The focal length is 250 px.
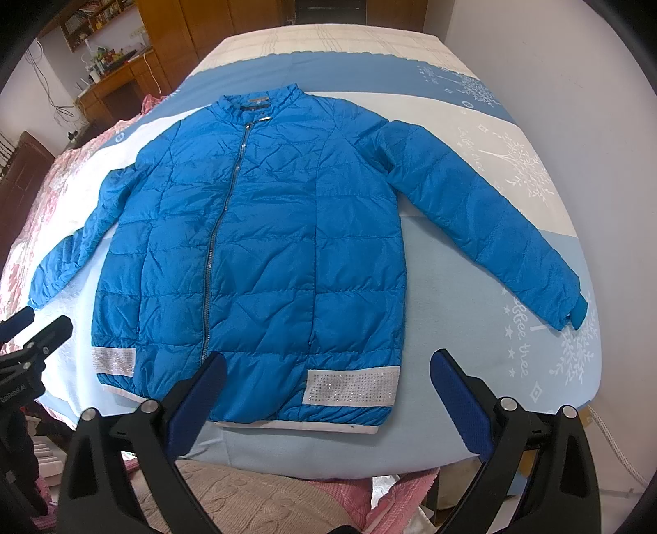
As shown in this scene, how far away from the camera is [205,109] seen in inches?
15.57

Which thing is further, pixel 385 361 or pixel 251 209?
pixel 251 209

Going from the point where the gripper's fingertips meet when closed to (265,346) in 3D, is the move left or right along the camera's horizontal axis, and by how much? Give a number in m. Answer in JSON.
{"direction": "left", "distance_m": 0.061}

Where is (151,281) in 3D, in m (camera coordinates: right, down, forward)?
(-0.224, 0.004, 0.266)

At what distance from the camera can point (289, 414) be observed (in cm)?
22.3

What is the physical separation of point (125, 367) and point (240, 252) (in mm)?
220

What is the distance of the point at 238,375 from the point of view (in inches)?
8.95

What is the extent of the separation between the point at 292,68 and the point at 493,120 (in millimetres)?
514

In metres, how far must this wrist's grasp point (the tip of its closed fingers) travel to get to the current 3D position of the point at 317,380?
0.119

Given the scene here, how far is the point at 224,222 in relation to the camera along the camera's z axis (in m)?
0.288

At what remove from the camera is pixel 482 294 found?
0.282 metres

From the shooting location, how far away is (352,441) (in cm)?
23.0

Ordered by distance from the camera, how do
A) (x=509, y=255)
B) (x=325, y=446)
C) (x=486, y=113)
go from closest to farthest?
(x=325, y=446) < (x=509, y=255) < (x=486, y=113)

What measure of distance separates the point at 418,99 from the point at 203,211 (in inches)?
19.15

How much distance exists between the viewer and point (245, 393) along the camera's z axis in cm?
22.1

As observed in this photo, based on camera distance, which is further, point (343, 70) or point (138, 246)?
point (343, 70)

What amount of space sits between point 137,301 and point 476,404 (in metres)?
0.355

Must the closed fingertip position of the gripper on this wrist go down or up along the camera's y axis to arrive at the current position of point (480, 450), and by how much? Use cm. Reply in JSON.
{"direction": "down", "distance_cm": 2.0}

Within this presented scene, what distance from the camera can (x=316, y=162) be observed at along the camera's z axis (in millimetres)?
323

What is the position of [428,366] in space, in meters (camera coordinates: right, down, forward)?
(0.111, 0.098, 0.255)

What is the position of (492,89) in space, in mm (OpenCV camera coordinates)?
(494, -567, 476)

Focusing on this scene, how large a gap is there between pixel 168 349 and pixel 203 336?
0.053 m

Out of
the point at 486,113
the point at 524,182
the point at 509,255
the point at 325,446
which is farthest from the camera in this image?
the point at 486,113

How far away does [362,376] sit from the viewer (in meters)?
0.229

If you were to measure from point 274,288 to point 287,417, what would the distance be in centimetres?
13.2

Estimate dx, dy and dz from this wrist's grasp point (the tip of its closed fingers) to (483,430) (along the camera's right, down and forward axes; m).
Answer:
(0.048, 0.012, -0.071)

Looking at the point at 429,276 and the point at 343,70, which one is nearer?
the point at 429,276
